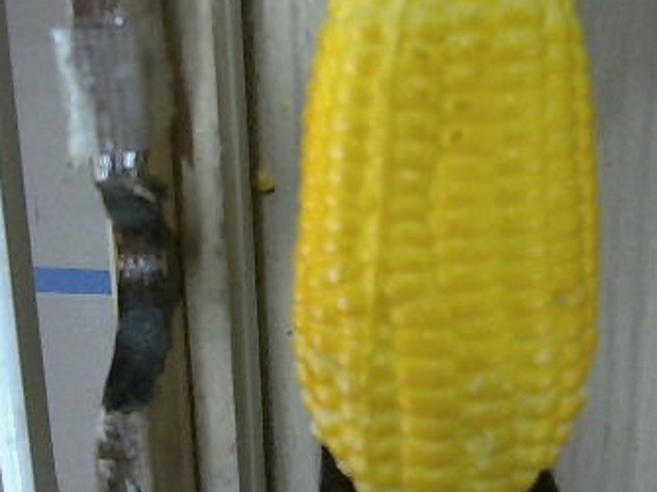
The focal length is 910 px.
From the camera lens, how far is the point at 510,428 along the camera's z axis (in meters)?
0.124

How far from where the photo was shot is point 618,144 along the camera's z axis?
0.171 meters

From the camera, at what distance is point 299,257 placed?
132mm

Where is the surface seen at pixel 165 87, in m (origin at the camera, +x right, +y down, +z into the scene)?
(-0.027, -0.026, 0.149)

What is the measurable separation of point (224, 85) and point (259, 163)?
0.060 feet

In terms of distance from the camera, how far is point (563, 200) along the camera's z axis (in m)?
0.119

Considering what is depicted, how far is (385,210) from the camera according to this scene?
118 millimetres

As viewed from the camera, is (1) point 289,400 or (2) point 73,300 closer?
(1) point 289,400

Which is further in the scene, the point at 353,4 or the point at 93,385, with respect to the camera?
the point at 93,385

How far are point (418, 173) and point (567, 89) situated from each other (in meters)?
0.023

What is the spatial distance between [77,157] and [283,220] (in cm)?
4.0

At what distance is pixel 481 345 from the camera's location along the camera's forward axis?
0.393 ft

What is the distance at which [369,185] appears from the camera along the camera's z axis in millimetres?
119

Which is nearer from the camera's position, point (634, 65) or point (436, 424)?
point (436, 424)

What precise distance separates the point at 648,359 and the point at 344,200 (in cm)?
9.2

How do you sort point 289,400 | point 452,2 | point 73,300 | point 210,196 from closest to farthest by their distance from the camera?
point 452,2
point 210,196
point 289,400
point 73,300

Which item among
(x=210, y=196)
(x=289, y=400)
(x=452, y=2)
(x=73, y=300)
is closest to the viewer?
(x=452, y=2)

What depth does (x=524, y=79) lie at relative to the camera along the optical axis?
0.115m

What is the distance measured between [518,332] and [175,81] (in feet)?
0.232

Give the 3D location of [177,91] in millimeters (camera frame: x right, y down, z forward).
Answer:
(-25, -26, 152)

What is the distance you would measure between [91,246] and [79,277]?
1.3 centimetres

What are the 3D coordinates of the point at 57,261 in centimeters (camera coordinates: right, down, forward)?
(-10.3, 0.6, 35.1)

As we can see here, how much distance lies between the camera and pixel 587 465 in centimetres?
19.7
